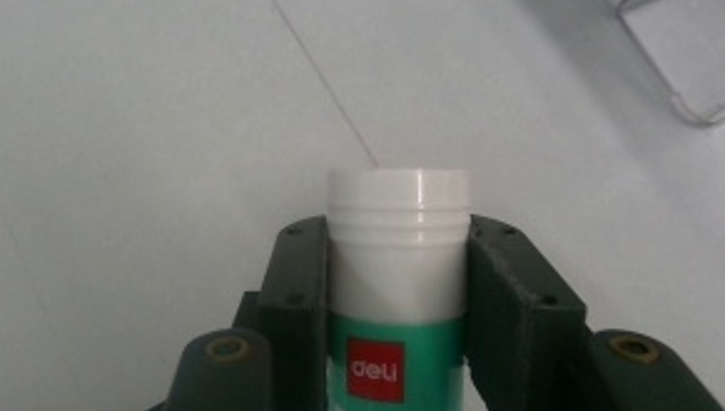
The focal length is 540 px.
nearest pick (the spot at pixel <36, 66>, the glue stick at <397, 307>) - The glue stick at <397, 307>
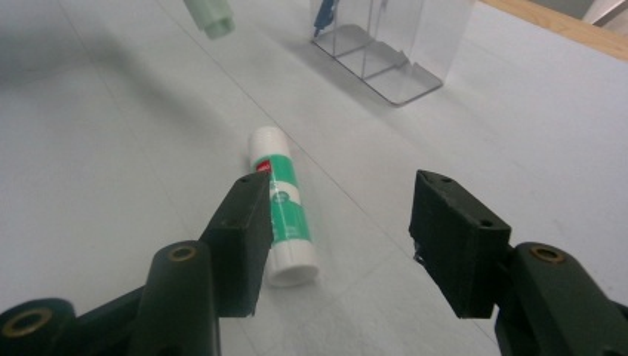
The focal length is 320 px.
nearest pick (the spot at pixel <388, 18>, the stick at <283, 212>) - The stick at <283, 212>
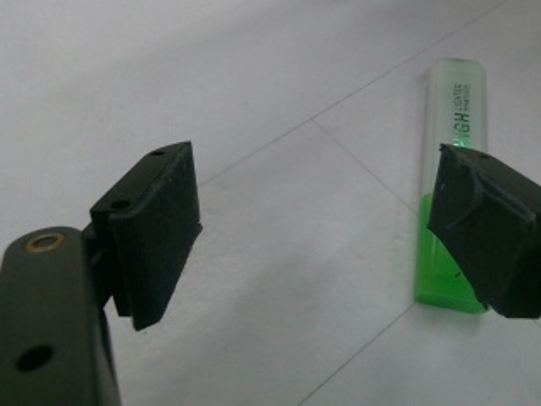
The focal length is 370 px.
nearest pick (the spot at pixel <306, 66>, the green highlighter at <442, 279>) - The green highlighter at <442, 279>
